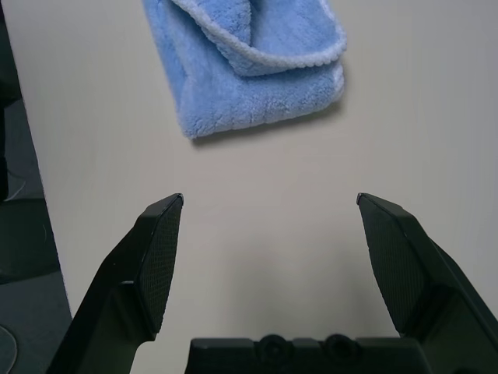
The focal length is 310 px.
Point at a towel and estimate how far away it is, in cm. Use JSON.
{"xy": [247, 62], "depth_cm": 20.9}
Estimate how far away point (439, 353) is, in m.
0.075
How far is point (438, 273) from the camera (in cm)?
7.5
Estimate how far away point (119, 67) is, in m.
0.246
